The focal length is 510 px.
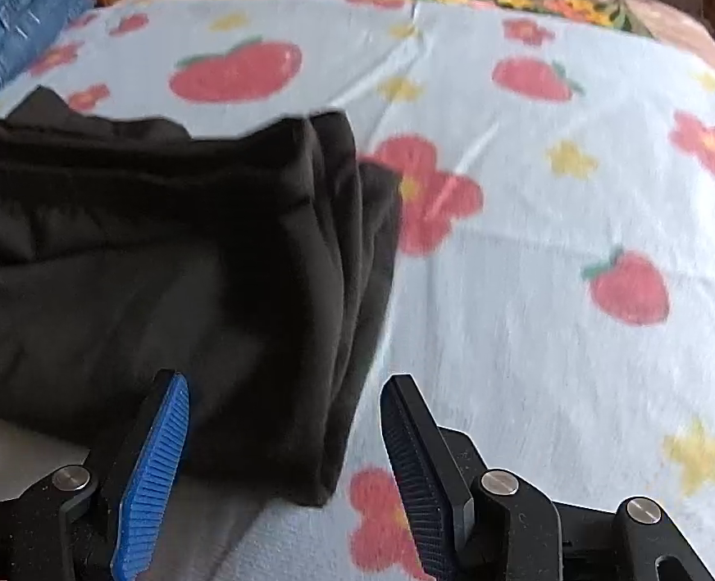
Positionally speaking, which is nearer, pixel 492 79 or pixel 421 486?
pixel 421 486

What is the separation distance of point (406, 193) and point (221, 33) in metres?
0.203

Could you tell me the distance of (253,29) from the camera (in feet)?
0.989

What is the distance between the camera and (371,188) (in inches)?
7.12

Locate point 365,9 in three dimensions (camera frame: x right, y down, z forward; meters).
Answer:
(0.011, -0.193, 0.311)

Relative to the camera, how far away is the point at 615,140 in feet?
0.709

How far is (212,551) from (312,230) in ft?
0.317

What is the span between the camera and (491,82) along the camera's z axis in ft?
0.810

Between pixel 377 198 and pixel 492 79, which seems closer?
pixel 377 198

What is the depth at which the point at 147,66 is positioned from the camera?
27.9 cm

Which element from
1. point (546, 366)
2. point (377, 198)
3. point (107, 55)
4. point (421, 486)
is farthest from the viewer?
point (107, 55)

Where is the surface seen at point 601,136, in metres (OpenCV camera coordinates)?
(0.122, -0.072, 0.219)

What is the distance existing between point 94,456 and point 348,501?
0.070 m

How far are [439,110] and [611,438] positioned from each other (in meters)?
0.168

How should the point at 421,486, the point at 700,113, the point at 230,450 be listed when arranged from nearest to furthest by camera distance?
the point at 421,486, the point at 230,450, the point at 700,113

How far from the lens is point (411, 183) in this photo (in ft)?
0.658

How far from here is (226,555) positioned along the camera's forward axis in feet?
0.386

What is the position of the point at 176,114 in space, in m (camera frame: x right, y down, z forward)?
(-0.094, -0.093, 0.241)

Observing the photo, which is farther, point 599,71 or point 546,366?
point 599,71

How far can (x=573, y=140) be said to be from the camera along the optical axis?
217 mm

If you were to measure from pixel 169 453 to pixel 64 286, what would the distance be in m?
0.088

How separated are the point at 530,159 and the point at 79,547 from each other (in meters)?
0.212

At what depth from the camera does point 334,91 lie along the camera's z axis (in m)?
0.245
